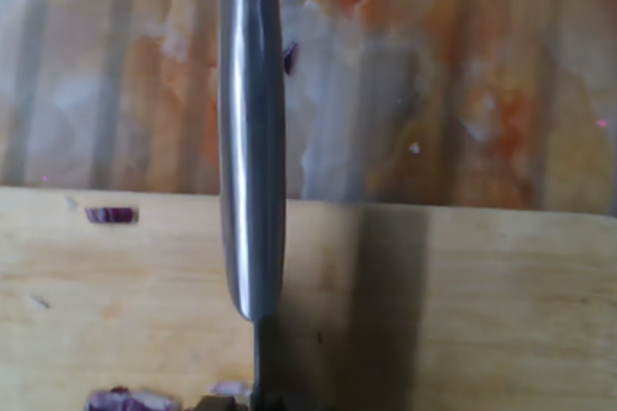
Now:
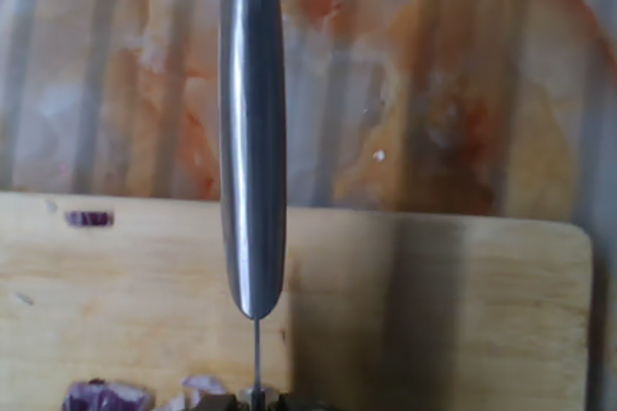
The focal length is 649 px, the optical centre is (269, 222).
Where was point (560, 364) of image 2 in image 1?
[607, 362]
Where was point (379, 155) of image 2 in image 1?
[415, 147]
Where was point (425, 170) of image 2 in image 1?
[461, 164]
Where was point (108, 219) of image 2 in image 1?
[133, 216]
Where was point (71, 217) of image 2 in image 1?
[92, 213]
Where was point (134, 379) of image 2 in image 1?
[160, 387]
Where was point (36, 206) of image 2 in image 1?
[55, 203]
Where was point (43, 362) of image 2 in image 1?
[61, 369]
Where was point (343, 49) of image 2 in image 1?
[376, 38]
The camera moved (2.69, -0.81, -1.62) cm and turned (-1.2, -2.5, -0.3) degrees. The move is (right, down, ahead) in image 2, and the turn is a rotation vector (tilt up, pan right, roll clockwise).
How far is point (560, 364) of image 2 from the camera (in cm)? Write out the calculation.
Match in image 1: (607, 362)
Lens distortion: small
Without the rotation = (607, 362) rotated by (1.2, 2.5, 0.3) degrees = (642, 353)
Parallax in x = 642 − 560 = 82 px
Pixels from centre = 642 − 269 = 373 px
Depth = (focal length × move right − pixels from centre × move ahead) / parallax = (649 × 2.69 − 373 × (-1.62)) / 82 = (1745.81 − (-604.26)) / 82 = 2350.07 / 82 = 28.7 cm
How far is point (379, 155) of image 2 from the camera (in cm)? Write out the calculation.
Match in image 1: (415, 147)
Lens distortion: small
Without the rotation = (415, 147) rotated by (1.2, 2.5, 0.3) degrees = (446, 133)
Parallax in x = 446 − 379 = 67 px
Pixels from centre = 446 − 269 = 177 px
Depth = (focal length × move right − pixels from centre × move ahead) / parallax = (649 × 2.69 − 177 × (-1.62)) / 67 = (1745.81 − (-286.74)) / 67 = 2032.55 / 67 = 30.3 cm
